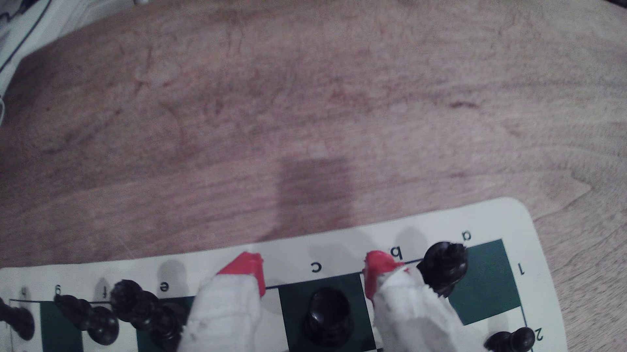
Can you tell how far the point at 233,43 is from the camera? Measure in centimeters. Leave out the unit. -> 26.4
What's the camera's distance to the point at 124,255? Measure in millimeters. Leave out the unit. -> 184
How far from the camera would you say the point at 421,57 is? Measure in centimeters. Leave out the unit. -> 25.4
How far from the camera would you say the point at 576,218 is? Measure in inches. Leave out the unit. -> 7.6
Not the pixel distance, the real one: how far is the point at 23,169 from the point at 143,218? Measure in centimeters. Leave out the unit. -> 13.6
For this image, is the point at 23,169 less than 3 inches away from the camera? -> No.
